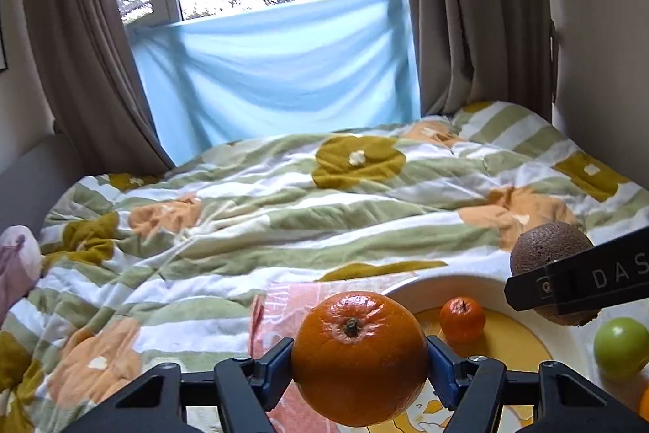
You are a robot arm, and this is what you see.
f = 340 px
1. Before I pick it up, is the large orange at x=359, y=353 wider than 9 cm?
no
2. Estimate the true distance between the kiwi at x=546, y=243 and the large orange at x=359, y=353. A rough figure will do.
approx. 11 cm
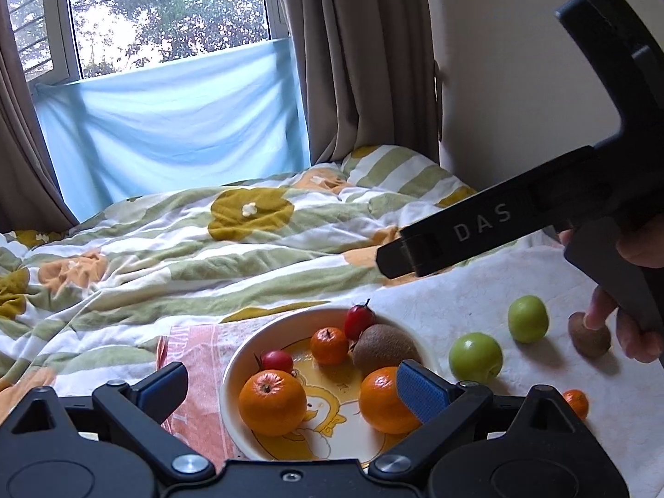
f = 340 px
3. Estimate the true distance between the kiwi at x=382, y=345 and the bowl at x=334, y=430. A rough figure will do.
approx. 9 cm
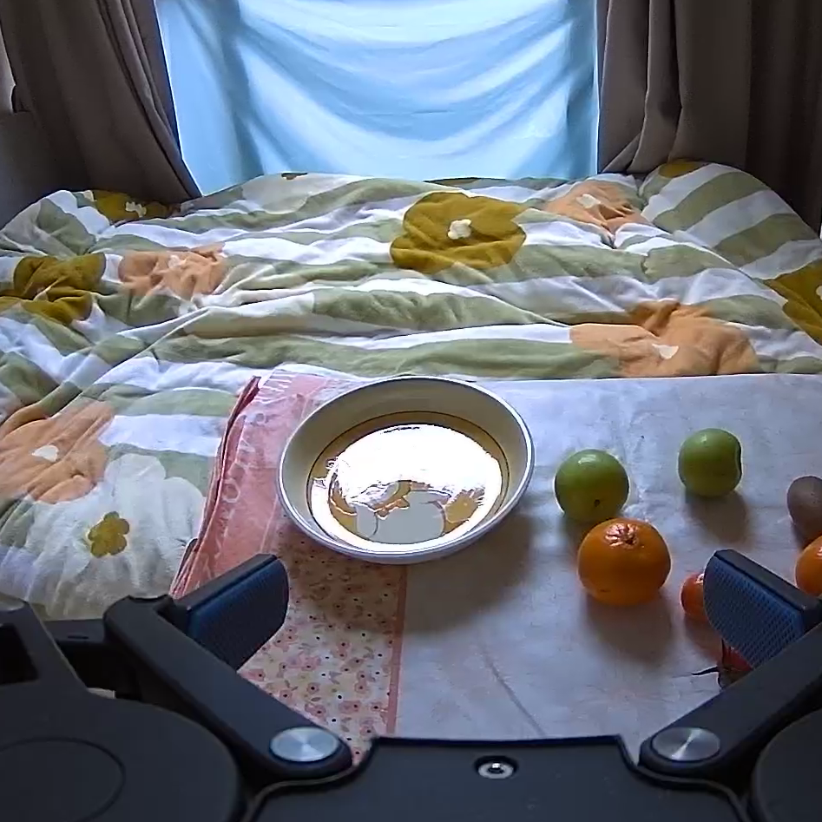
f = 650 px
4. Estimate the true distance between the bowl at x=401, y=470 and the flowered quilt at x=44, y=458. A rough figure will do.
approx. 67 cm
